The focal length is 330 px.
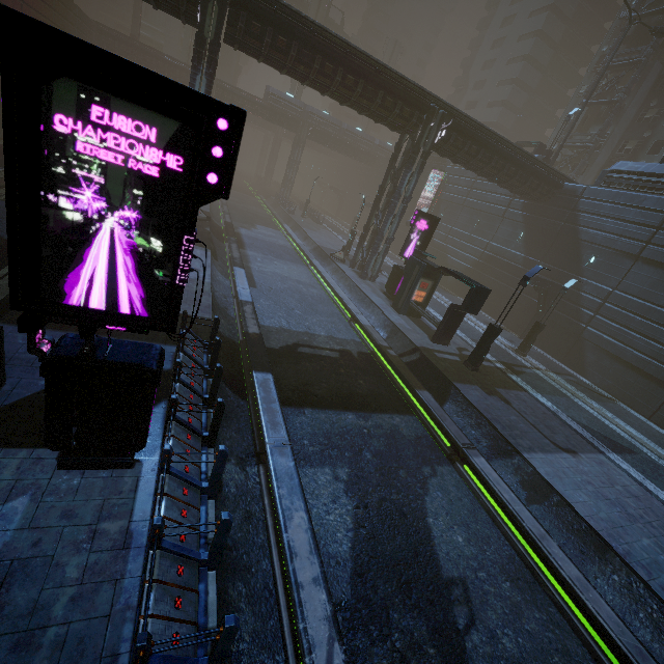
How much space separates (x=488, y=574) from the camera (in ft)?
26.2

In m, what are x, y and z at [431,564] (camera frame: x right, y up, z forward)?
(2.29, -5.38, 7.67)

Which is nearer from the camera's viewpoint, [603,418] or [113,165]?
[113,165]

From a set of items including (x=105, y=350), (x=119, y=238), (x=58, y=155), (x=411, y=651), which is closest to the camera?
(x=58, y=155)

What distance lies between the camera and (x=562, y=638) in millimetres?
7223

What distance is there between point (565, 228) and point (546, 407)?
17.1 metres

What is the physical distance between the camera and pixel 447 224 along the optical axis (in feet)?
125

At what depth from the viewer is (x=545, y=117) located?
179 feet

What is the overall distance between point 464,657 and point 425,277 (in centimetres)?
1713

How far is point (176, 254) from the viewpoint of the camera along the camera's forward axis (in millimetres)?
4613

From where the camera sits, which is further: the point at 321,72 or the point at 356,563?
the point at 321,72

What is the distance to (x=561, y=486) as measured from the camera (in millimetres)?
10391

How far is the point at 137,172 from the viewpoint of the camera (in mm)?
4051

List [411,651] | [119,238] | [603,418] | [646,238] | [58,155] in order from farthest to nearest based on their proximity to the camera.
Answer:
[646,238] > [603,418] > [411,651] > [119,238] > [58,155]

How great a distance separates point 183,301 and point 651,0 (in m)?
53.9

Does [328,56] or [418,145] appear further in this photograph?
[418,145]

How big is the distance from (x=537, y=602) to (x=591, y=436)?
9.69 meters

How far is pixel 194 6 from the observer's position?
1572 centimetres

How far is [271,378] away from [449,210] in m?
35.0

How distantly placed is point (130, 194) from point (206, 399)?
16.3 ft

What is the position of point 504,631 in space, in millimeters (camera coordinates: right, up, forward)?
(3602, -6241, 6922)

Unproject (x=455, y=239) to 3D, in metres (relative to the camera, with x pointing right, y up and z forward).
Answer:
(13.48, 10.09, 36.09)

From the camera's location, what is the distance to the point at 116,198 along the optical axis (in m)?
4.11
